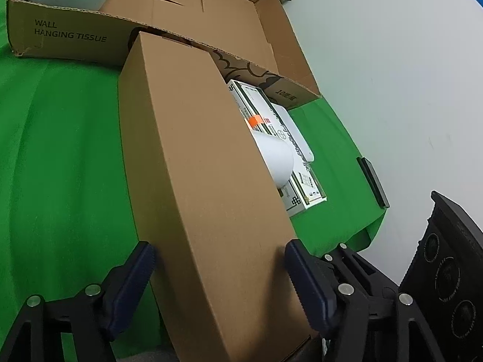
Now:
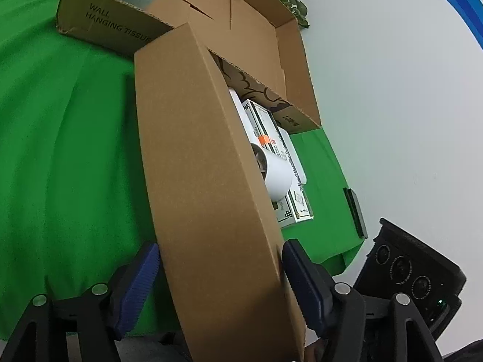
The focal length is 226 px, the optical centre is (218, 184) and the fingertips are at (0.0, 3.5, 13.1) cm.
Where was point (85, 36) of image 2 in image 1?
[41, 53]
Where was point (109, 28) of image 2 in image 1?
[61, 38]
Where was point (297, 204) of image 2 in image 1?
[305, 187]
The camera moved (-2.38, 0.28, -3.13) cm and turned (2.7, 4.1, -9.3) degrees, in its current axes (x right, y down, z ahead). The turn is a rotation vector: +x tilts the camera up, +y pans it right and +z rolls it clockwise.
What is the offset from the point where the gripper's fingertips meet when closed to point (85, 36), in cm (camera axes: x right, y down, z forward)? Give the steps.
Same point in image 1: (41, 53)
Lens distortion: too large to triangulate
Depth by eye ≈ 16.6 cm
Right of the camera ≈ -13.9 cm
Down from the camera ≈ -15.4 cm
From the fingertips = (right, down, depth) - fingertips = (-13.9, -15.4, 16.6) - (0.0, 3.5, 13.1) = (-13.9, -18.9, 3.5) cm
Between the fingers? no
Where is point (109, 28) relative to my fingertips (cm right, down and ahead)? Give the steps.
Same point in image 1: (61, 38)
Lens distortion: too large to triangulate
Depth by eye ≈ 16.5 cm
Right of the camera ≈ -10.9 cm
Down from the camera ≈ -15.5 cm
From the fingertips = (right, down, depth) - fingertips = (-10.9, -15.5, 16.5) - (0.0, 3.5, 13.1) = (-10.9, -19.0, 3.4) cm
Between the fingers? no
